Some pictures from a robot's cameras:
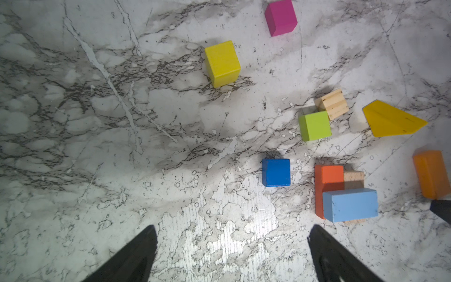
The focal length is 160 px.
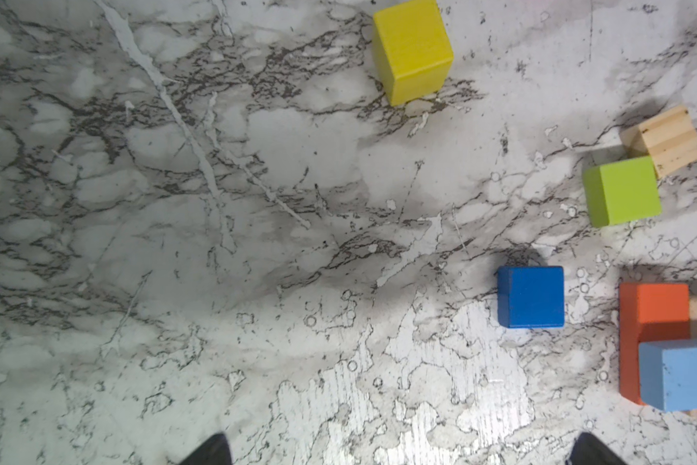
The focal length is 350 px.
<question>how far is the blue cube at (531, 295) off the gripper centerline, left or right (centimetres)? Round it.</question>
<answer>Right: 7 cm.</answer>
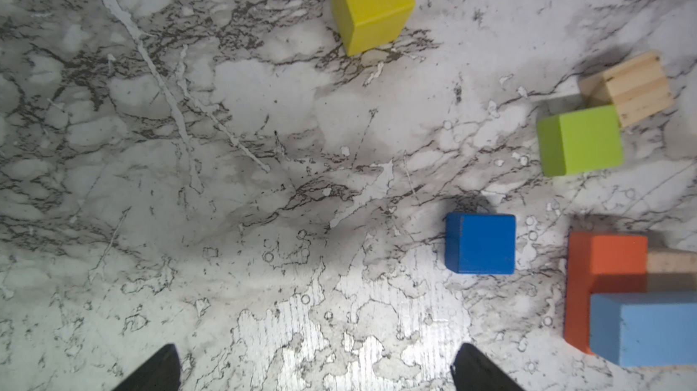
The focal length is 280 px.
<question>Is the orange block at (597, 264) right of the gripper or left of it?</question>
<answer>Right.</answer>
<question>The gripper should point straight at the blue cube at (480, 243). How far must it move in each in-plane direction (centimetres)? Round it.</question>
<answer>Right: 9 cm, up: 0 cm.</answer>
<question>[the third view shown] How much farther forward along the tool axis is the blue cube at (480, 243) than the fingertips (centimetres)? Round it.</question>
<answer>6 cm.</answer>
